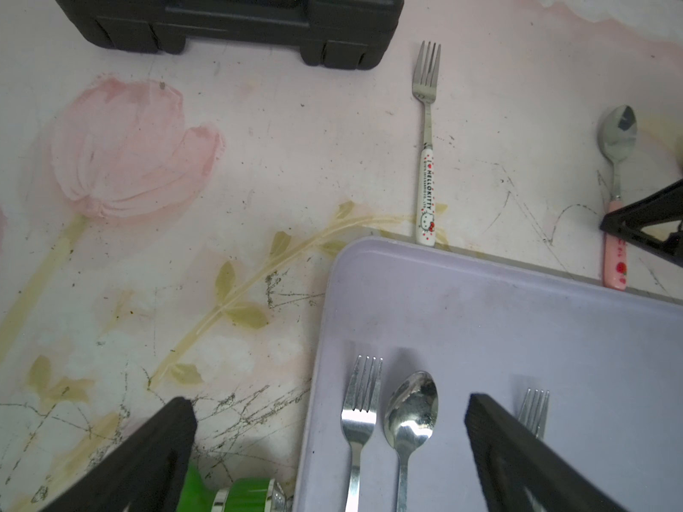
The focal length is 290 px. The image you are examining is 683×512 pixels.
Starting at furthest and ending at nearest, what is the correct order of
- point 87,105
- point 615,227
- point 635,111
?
1. point 635,111
2. point 615,227
3. point 87,105

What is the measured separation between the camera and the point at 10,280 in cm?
17.2

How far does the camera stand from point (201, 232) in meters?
0.202

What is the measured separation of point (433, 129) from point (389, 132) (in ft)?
0.142

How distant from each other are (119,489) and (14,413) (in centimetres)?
17.6

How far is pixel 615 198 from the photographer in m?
0.290

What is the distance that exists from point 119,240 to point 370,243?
175mm

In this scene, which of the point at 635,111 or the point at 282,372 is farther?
the point at 635,111

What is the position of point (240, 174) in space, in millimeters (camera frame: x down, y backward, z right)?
(-59, -216, -78)

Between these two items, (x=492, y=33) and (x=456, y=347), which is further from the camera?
(x=492, y=33)

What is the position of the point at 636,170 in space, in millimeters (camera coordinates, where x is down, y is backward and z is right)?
(-83, -305, 302)

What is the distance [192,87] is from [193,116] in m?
0.025

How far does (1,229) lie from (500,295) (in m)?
0.357

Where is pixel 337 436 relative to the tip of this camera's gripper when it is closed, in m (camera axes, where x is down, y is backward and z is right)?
(0.063, -0.096, 0.001)

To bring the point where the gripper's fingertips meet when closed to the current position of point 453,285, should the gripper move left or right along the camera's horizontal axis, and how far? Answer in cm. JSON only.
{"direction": "right", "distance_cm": 9.2}

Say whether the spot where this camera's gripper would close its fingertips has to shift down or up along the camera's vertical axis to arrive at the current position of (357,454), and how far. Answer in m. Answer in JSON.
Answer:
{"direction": "down", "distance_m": 0.072}

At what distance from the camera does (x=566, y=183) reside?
282 millimetres

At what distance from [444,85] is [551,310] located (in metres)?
0.212

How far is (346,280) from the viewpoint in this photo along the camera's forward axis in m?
0.214

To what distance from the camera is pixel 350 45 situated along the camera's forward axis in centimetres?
22.2

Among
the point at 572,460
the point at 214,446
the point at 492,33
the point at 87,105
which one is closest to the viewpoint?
the point at 214,446

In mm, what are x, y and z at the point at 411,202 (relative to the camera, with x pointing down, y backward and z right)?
(-43, -243, 58)

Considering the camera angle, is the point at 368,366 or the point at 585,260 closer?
the point at 368,366

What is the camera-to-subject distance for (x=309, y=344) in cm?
20.3

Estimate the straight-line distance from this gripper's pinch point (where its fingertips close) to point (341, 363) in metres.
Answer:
0.108

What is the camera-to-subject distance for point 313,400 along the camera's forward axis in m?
0.184

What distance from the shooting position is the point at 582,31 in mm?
333
